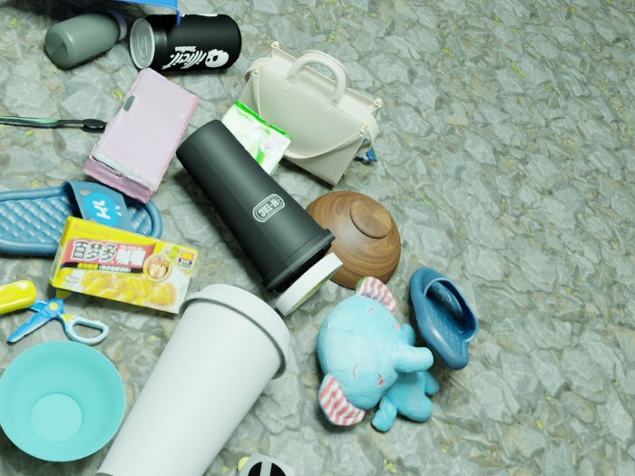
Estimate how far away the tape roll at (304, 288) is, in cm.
99.9
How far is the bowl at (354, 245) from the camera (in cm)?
110.6
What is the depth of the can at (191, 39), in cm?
118.7
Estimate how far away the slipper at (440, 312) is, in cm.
104.6
